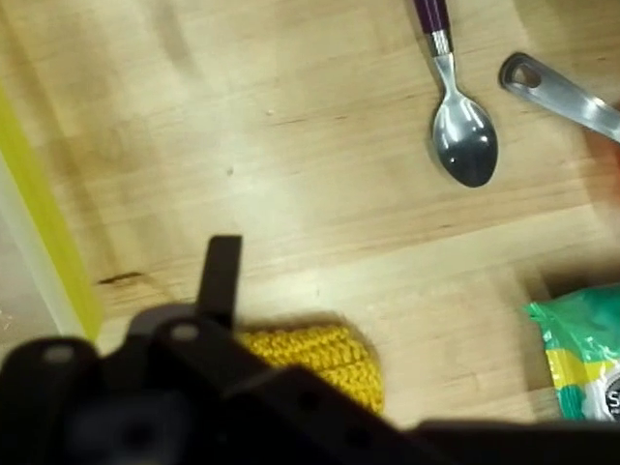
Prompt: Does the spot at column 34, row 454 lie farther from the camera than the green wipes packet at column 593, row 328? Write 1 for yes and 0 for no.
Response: 0

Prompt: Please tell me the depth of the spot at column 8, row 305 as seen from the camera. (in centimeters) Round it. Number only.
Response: 40

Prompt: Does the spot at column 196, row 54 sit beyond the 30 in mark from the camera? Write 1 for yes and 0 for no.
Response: 0

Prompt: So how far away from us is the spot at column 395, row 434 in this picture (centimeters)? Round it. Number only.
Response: 9

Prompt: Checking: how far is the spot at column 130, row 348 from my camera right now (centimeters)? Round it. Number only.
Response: 12

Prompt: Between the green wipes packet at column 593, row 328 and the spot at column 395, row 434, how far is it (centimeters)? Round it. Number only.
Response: 31

